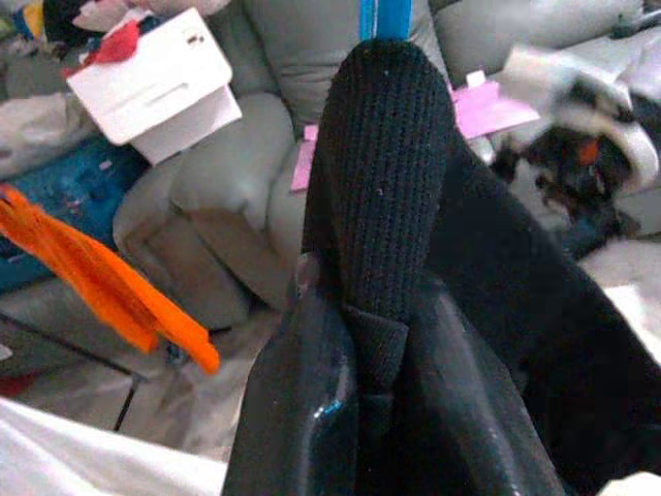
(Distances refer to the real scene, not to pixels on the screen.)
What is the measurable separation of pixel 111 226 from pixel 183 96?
0.370m

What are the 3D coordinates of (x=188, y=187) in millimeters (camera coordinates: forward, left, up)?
(949, 337, 141)

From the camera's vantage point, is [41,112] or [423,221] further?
[41,112]

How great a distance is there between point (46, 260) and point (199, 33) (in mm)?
637

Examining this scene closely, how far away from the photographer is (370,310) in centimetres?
6.4

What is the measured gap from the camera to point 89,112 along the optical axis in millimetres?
982

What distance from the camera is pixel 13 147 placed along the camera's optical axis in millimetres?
1002

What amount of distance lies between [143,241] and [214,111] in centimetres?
38.7

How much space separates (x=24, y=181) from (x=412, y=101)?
1.232 metres

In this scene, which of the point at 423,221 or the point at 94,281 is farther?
the point at 94,281

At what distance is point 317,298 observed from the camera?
0.230 ft

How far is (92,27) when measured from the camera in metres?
1.117

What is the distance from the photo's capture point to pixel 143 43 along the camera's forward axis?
39.12 inches

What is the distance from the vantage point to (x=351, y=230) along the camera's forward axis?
65 millimetres

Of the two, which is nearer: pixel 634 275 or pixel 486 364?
pixel 486 364

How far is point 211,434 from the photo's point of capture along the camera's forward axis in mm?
1030

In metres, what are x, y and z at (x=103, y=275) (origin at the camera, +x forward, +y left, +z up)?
(0.856, 0.481, -0.054)

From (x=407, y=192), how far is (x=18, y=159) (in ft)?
4.184

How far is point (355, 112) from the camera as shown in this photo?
0.065 metres

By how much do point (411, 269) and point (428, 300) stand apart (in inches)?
0.39

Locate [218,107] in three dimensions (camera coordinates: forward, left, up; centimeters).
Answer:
(110.1, 31.2, 37.6)
